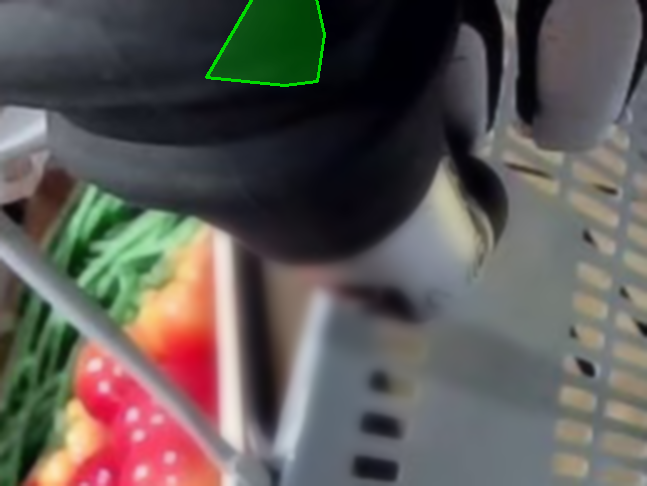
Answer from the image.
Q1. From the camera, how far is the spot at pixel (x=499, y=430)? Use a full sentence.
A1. From the lens, the spot at pixel (x=499, y=430) is about 0.234 m away.

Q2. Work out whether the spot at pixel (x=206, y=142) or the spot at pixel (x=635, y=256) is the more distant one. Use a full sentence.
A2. In this photo, of the spot at pixel (x=206, y=142) and the spot at pixel (x=635, y=256), the more distant one is the spot at pixel (x=635, y=256).

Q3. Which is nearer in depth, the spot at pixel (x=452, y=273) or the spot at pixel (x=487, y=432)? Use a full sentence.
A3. Of the spot at pixel (x=452, y=273) and the spot at pixel (x=487, y=432), nearest the camera position is the spot at pixel (x=452, y=273).

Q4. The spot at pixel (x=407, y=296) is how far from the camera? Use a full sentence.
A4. Looking through the camera, the spot at pixel (x=407, y=296) is about 0.107 m away.

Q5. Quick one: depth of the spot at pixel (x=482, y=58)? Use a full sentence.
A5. The z-distance from the camera to the spot at pixel (x=482, y=58) is 0.092 m.

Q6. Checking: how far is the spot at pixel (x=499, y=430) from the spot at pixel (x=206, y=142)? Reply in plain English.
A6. Straight-line distance, the spot at pixel (x=499, y=430) to the spot at pixel (x=206, y=142): 0.190 m.

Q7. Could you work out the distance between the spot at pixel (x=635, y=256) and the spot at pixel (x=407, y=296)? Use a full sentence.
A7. The vector from the spot at pixel (x=635, y=256) to the spot at pixel (x=407, y=296) has a length of 0.210 m.

